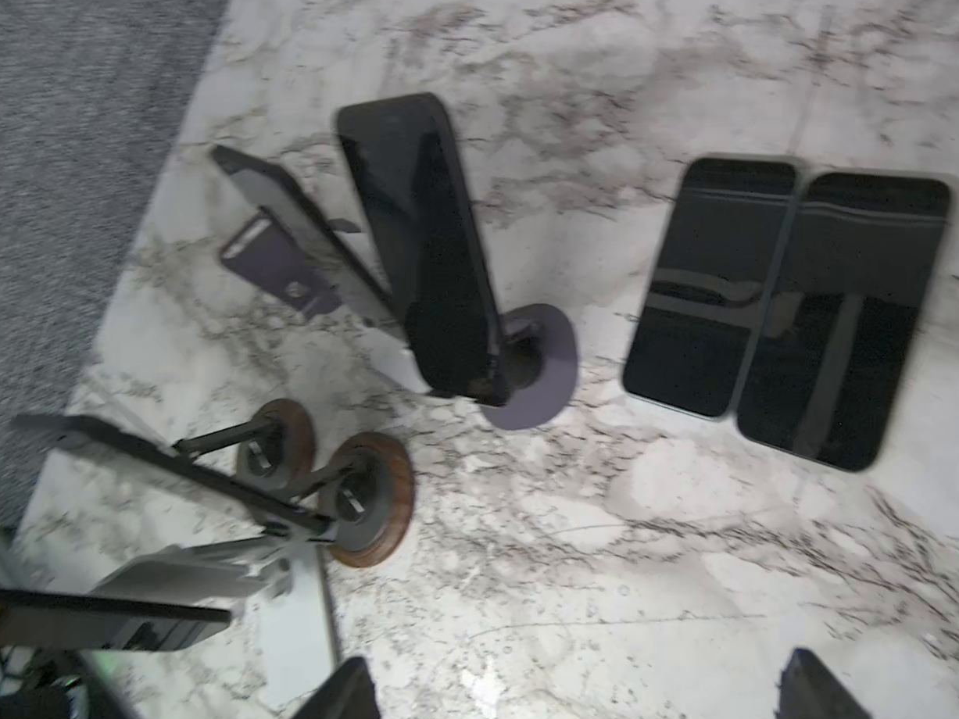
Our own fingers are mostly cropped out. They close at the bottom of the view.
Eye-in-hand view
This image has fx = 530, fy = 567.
How far does the camera sit from the dark phone at pixel x=395, y=134? I need it in millimetres. Format: JSON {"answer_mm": 232}
Along the gripper's own up/down axis, how far is the dark phone at pixel x=395, y=134 from the gripper's pointing line? I need it in millimetres. Format: JSON Use signs: + is down. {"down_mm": -77}
How far do I shift left or right to line up with the dark phone at pixel x=395, y=134? I need it in millimetres. Format: JSON Use signs: + is right. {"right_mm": -69}
